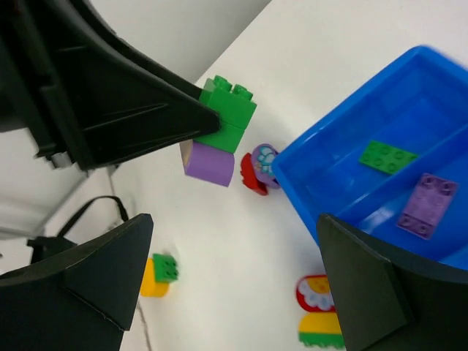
**As the camera sees it, are both 'the gripper isn't right of the green lego near x=166, y=273' and 'the green lego near x=166, y=273 isn't left of the gripper' true?
A. no
B. yes**
A.

**Which side of the green lego near x=166, y=273 needs a block so the purple plastic brick near x=433, y=194 can't slide sideways into it, left or right, from the camera's view?
A. left
B. right**
B.

**Which of the image's two halves, right or left, should you print if you want the purple plastic brick near x=433, y=194 out of the print?
A. right
B. left**
B.

**Scrolling through this picture from its lower end, which of the green lego near x=166, y=273 or the green brick near x=381, y=156 do you come across first?
A. the green brick
B. the green lego**
B.

**With two side-by-side cameras at this spot, which would have the bigger pixel offset between views: the purple plastic brick near x=433, y=194 or the green lego near x=166, y=273?
A. the green lego
B. the purple plastic brick**
B.

**To get the green brick near x=381, y=156 out of the picture by the longest sideways route, do I slide it right or left?
A. right
B. left**
B.

